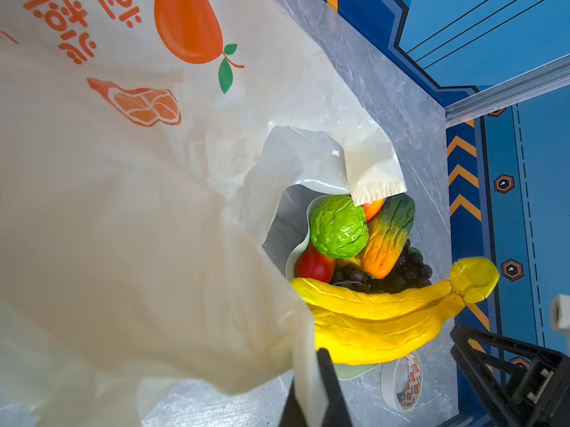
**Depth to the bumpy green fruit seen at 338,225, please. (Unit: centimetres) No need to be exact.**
Approximately 30 cm.

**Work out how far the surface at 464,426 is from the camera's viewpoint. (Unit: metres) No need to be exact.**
Estimated at 0.57 m.

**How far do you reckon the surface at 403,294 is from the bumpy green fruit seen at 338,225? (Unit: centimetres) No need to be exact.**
Around 11 cm, point to point.

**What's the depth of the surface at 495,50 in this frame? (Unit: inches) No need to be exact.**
The camera is 21 in from the surface at 495,50.

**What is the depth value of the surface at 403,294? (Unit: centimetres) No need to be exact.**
I'd say 30 cm.

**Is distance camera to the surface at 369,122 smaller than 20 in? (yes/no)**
Yes

